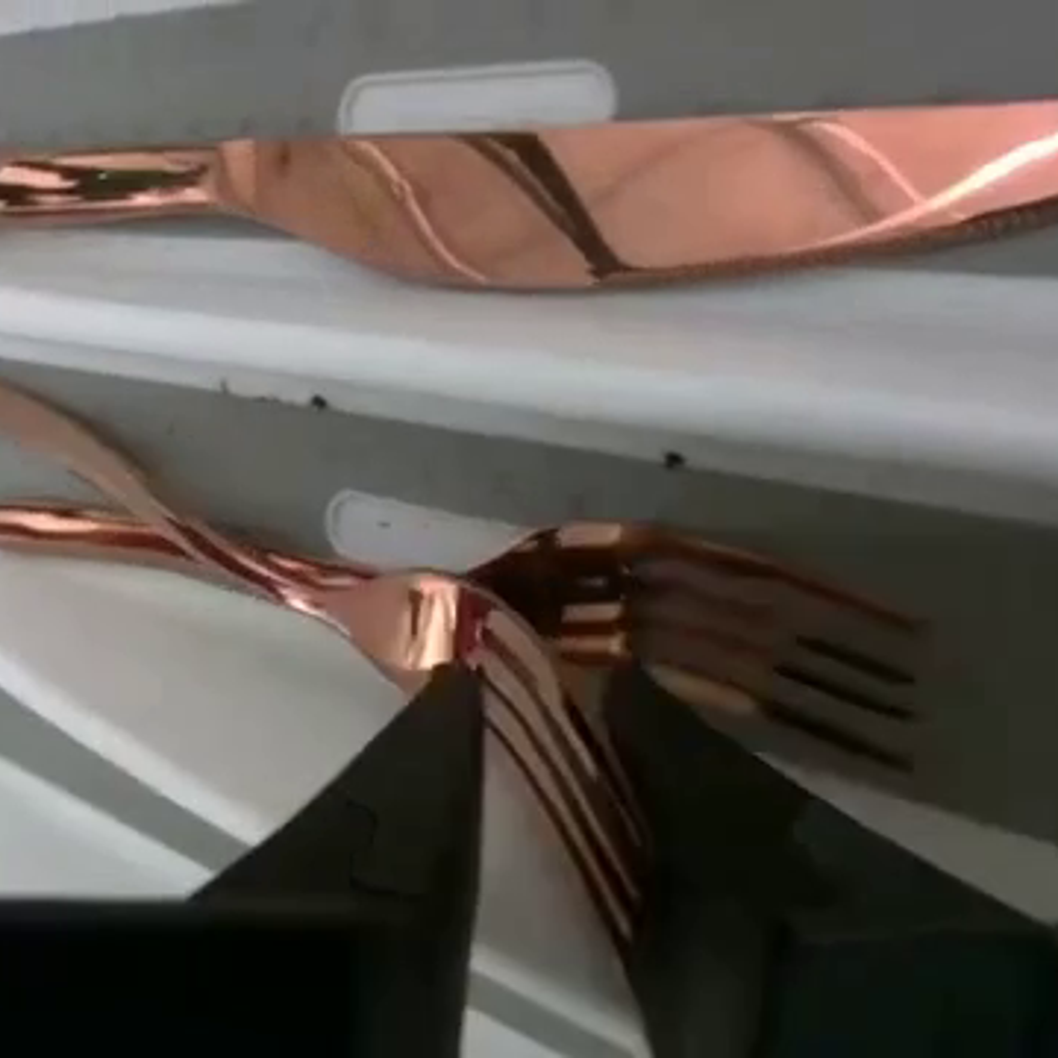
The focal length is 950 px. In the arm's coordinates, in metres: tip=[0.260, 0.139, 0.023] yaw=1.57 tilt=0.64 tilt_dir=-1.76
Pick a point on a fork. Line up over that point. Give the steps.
Fork: at (504, 636)
Going straight down, the gripper lands at: (544, 693)
Offset right in the image ~ -0.012 m
Offset up in the image ~ 0.002 m
Image right, in the arm's axes = (cos(yaw), sin(yaw)) = (cos(1.57), sin(1.57)) = (0.001, 1.000)
Image up, in the arm's axes = (-sin(yaw), cos(yaw)) = (-1.000, 0.001)
Move = offset right * image right + offset up * image up = -0.012 * (0.001, 1.000) + 0.002 * (-1.000, 0.001) = (-0.002, -0.012) m
Target = tip + move = (0.260, 0.139) + (-0.002, -0.012) = (0.258, 0.127) m
Length of the move = sqrt((-0.002)**2 + (-0.012)**2) = 0.012 m
Lined up already (within 0.02 m)? 0.012 < 0.02, so yes
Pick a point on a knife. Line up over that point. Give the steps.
Knife: at (530, 180)
Going straight down, the gripper lands at: (544, 693)
Offset right in the image ~ -0.015 m
Offset up in the image ~ 0.058 m
Image right, in the arm's axes = (cos(yaw), sin(yaw)) = (cos(1.57), sin(1.57)) = (0.001, 1.000)
Image up, in the arm's axes = (-sin(yaw), cos(yaw)) = (-1.000, 0.001)
Move = offset right * image right + offset up * image up = -0.015 * (0.001, 1.000) + 0.058 * (-1.000, 0.001) = (-0.058, -0.015) m
Target = tip + move = (0.260, 0.139) + (-0.058, -0.015) = (0.202, 0.124) m
Length of the move = sqrt((-0.058)**2 + (-0.015)**2) = 0.060 m
Lined up already (within 0.02 m)? 0.060 >= 0.02, so no
